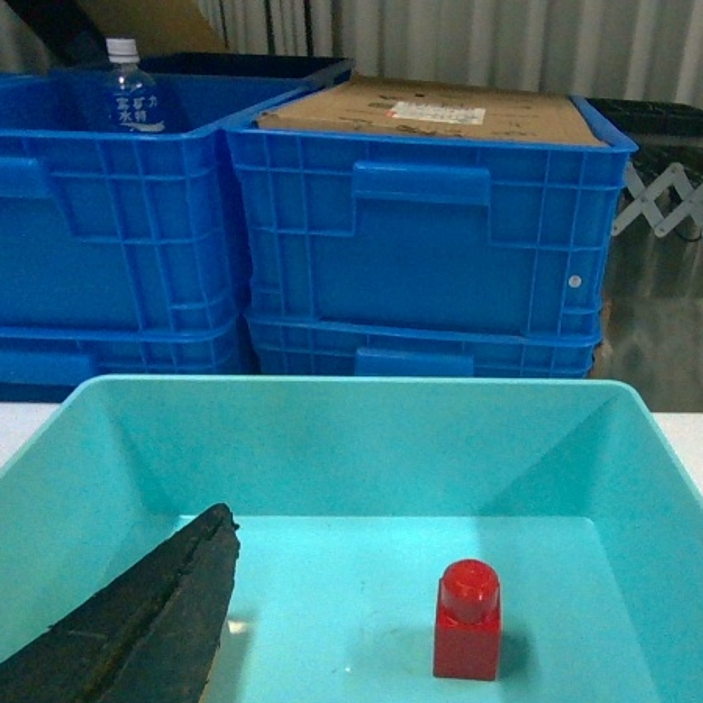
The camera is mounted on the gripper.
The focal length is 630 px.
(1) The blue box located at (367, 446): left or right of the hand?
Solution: left
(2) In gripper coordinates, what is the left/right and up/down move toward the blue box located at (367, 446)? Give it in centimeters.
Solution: left by 5.5, then down by 15.0
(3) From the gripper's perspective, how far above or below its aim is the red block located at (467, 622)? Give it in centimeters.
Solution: down by 16.3
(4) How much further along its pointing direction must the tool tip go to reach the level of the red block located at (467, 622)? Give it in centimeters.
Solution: 11.7
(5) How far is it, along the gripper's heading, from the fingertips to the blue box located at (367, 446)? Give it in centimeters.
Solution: 23.5
